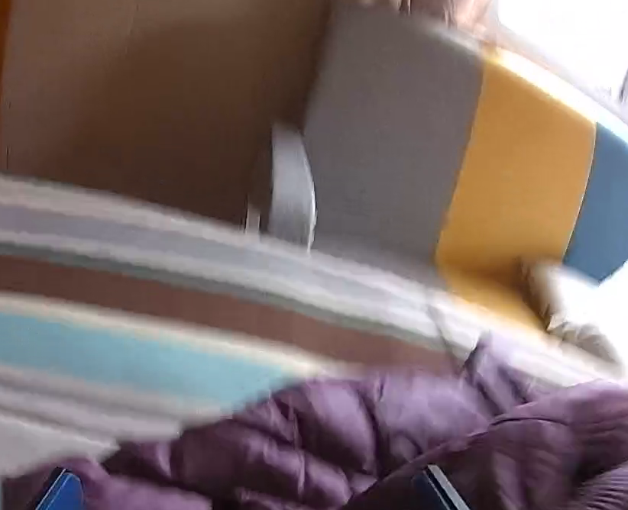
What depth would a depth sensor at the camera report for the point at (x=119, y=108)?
Somewhere near 126.4 centimetres.
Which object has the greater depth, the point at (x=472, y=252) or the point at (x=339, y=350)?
That would be the point at (x=472, y=252).
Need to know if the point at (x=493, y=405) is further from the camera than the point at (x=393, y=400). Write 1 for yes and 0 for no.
1
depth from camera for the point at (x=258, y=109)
It's about 128.3 centimetres away.
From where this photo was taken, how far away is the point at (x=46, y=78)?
Depth: 120.6 centimetres.
